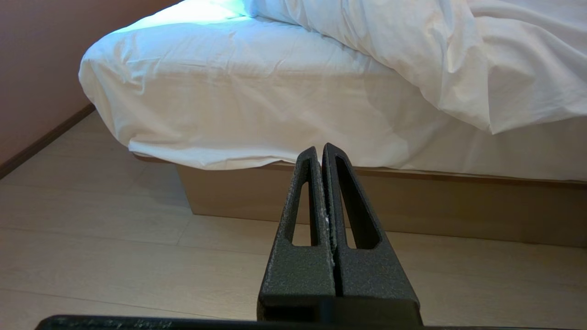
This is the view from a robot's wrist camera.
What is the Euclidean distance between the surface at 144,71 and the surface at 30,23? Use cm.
Approximately 108.4 cm.

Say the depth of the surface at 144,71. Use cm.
Approximately 68.1 cm.

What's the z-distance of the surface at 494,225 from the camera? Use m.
Approximately 0.854 m.

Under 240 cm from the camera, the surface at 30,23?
Yep.

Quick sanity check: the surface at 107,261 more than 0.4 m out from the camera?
Yep.

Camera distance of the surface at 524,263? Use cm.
Approximately 83.0 cm.

